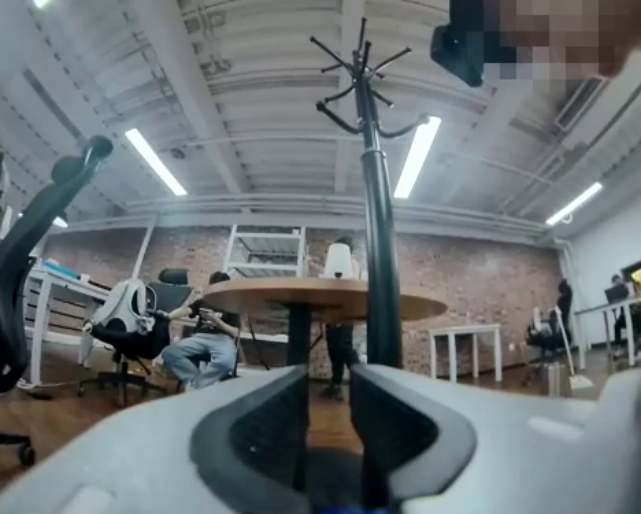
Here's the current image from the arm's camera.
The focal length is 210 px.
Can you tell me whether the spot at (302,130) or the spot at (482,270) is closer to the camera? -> the spot at (302,130)
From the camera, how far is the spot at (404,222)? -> 3.17 metres
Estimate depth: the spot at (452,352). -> 2.13 metres
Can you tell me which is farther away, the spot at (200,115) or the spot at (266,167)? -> the spot at (266,167)
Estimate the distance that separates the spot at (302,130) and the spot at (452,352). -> 3.22 metres
